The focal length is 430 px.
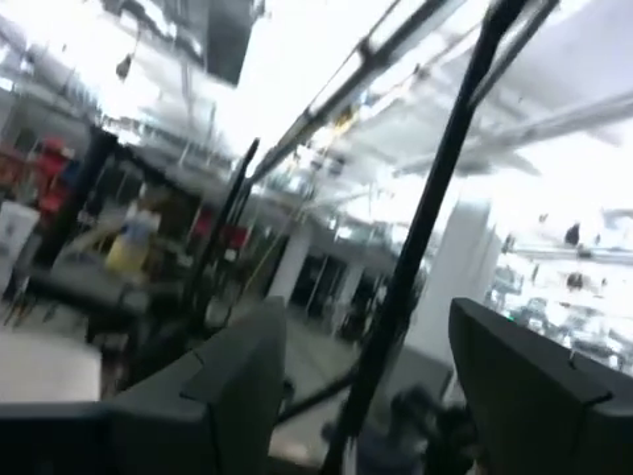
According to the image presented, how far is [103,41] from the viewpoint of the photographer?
4062 mm

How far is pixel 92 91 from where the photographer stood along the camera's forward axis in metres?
4.117

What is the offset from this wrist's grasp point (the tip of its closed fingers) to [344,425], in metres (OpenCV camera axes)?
(0.041, 0.338, 0.698)

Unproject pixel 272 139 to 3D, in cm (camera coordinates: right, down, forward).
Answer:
(-43.5, -97.5, 427.5)

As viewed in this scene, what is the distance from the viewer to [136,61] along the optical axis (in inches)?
164.49

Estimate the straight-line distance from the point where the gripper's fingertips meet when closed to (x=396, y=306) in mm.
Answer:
710

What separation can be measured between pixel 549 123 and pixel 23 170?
4.347 metres

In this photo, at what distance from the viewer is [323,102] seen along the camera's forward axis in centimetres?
348.6

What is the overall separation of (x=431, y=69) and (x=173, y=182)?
6.814ft

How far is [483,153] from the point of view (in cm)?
338.5

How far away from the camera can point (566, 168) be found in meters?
3.170

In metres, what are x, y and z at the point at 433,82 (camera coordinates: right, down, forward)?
(0.776, -1.028, 2.810)

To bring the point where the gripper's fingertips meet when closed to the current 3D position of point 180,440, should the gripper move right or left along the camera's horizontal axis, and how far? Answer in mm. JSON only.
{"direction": "left", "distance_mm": 29}

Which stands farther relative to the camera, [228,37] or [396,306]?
[228,37]

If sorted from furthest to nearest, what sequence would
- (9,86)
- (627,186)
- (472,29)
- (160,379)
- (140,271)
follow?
(9,86) > (627,186) > (472,29) > (140,271) > (160,379)

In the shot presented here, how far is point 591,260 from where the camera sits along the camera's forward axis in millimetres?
3871

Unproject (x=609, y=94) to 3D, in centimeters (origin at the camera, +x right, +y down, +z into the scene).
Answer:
(170.7, -83.2, 241.1)

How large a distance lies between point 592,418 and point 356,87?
10.334ft

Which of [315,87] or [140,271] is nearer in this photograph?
[140,271]

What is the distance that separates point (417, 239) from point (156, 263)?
0.914 meters

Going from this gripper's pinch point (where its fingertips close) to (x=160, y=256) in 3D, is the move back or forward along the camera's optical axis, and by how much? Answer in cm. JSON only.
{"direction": "forward", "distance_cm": 125.4}

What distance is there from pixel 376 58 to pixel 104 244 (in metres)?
2.049

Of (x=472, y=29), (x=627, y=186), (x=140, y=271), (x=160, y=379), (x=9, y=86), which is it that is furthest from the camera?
(x=9, y=86)

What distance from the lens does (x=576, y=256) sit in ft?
12.935

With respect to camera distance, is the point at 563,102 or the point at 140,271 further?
the point at 563,102

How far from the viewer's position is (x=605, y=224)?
354.8cm

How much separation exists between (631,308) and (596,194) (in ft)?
3.647
